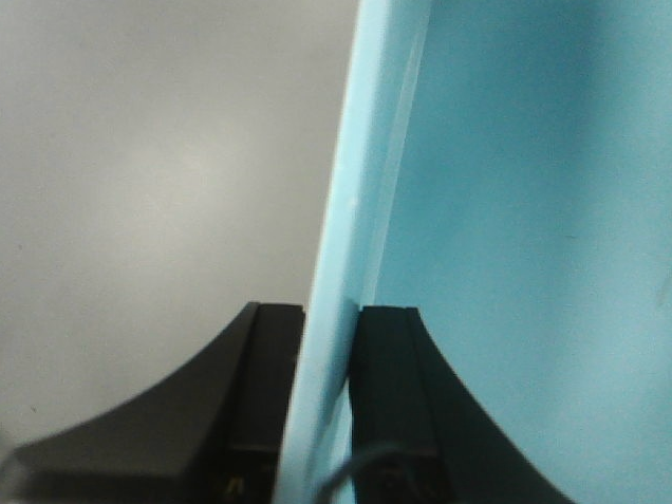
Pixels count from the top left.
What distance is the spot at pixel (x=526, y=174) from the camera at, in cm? ~19.0 cm
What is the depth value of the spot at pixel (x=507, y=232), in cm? ~19.5 cm
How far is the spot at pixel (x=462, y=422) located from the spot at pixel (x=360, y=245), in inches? ~1.8 in
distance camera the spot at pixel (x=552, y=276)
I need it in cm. ~19.2 cm
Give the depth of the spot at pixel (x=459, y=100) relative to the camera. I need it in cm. ~20.4 cm
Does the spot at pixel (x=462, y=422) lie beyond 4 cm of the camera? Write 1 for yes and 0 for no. 1
